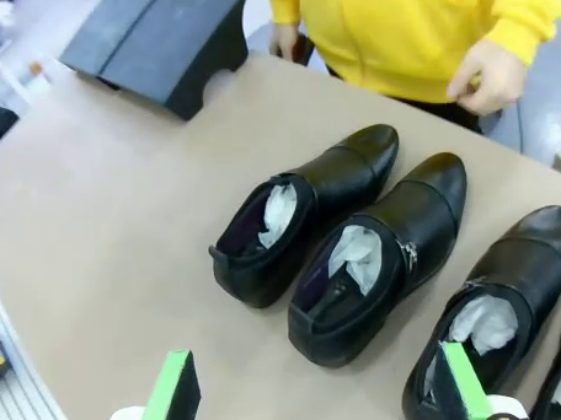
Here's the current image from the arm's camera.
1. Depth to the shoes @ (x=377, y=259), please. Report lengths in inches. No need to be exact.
16 in
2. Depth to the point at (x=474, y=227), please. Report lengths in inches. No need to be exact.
18 in
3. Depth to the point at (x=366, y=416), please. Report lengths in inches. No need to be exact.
15 in
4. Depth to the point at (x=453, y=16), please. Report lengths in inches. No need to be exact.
22 in
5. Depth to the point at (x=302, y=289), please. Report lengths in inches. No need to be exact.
16 in
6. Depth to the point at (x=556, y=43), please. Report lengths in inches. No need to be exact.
66 in
